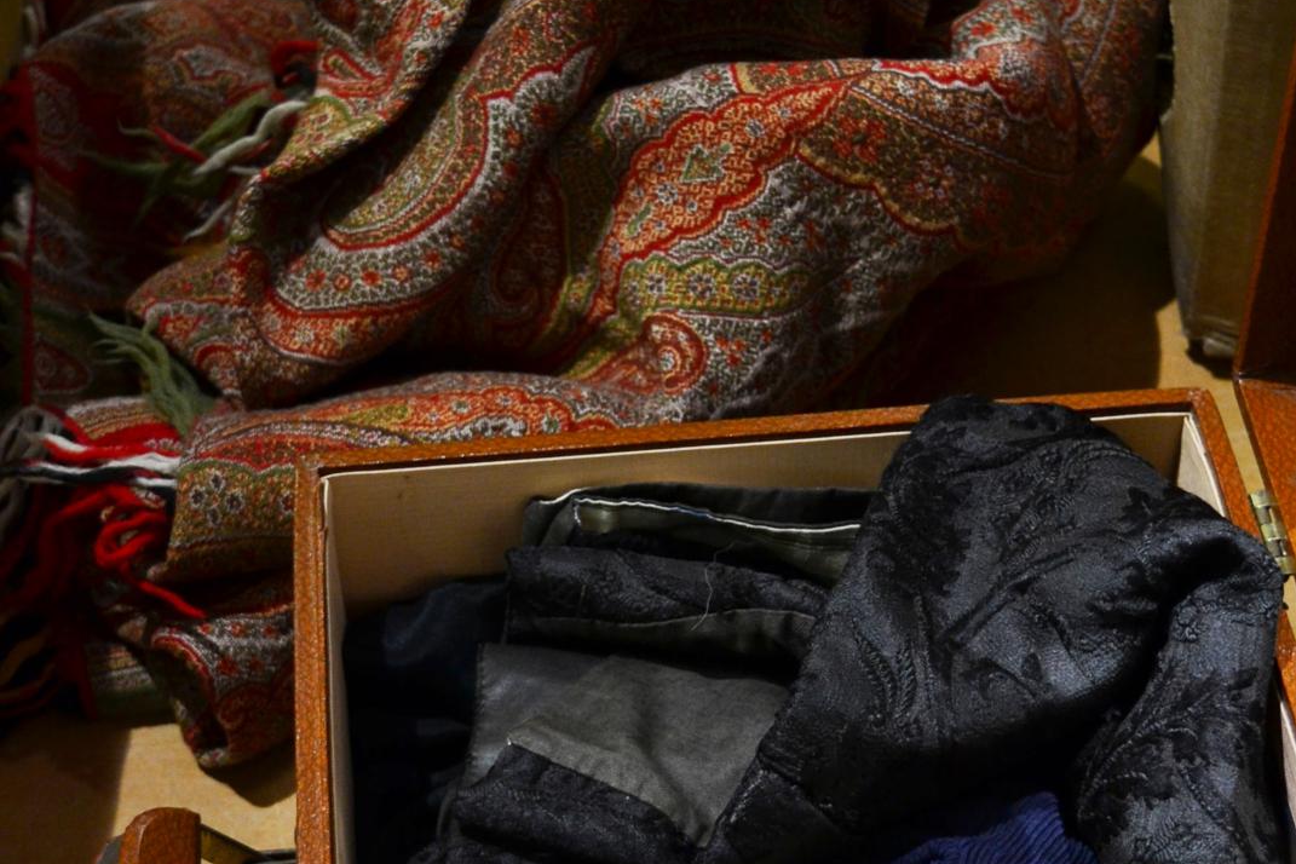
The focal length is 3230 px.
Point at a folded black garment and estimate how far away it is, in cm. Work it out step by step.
Location: (922, 718)
Opposite edges: (456, 794), (1267, 704)
Apparent span = √((1267 − 456)² + (794 − 704)²) = 816 px
Actual span ≈ 25.8 cm
Depth = focal length × actual span / apparent span = 3230 × 25.8 / 816 = 102.1 cm
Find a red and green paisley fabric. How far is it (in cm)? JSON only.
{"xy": [535, 59], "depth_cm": 120.9}
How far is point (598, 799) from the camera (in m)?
1.048
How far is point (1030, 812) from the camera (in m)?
1.022
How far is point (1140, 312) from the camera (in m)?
1.384
